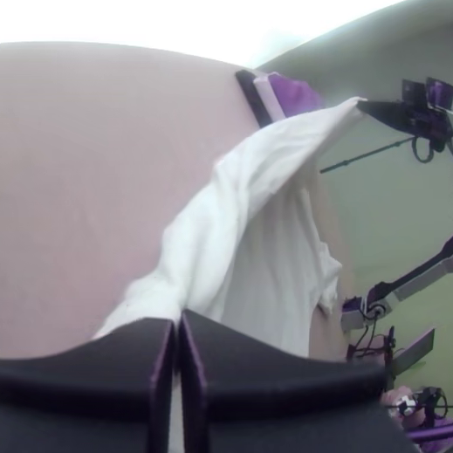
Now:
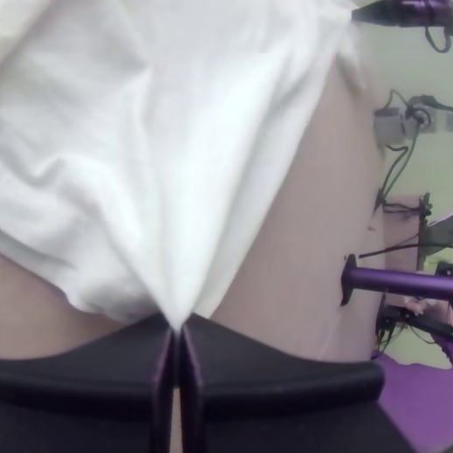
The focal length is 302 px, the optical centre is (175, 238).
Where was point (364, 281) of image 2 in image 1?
hidden
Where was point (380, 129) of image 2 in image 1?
[345, 321]
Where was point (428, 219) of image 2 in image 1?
[394, 350]
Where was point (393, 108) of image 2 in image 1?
[356, 300]
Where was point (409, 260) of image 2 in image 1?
hidden
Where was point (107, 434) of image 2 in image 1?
on the gripper
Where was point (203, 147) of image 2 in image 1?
hidden
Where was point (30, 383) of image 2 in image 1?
on the gripper
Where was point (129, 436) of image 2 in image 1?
on the gripper
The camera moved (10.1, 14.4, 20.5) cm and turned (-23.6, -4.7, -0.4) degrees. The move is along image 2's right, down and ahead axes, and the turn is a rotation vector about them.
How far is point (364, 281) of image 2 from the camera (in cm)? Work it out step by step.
In image 1: hidden, so can't triangulate
Depth ~ 31.2 cm
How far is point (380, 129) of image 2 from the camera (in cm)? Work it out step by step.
In image 1: (345, 321)
Lens distortion: too large to triangulate
Depth ~ 44.1 cm
